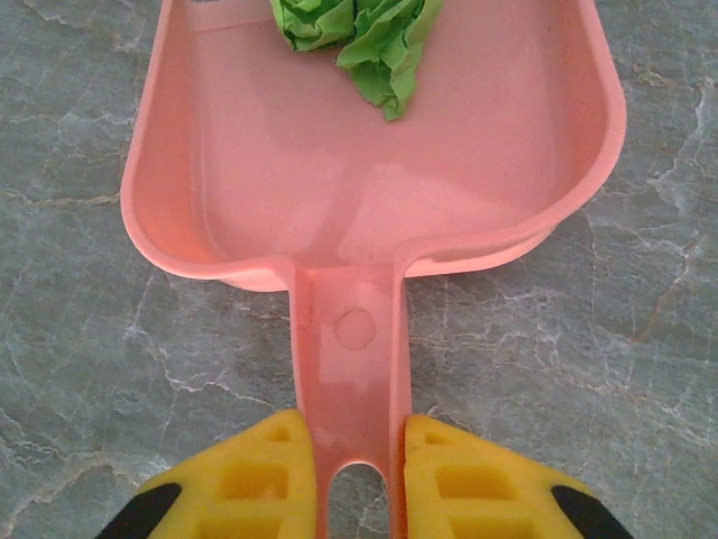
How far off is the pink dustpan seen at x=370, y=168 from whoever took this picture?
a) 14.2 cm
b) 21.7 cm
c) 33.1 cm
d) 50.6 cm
a
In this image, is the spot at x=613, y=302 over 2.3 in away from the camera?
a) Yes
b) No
a
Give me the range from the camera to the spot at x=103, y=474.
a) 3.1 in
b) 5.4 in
b
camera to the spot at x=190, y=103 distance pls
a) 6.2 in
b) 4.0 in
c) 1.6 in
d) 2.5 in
a
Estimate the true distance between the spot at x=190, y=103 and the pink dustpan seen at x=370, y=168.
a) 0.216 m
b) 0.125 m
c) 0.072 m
c
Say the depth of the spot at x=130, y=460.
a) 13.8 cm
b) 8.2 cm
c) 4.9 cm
a
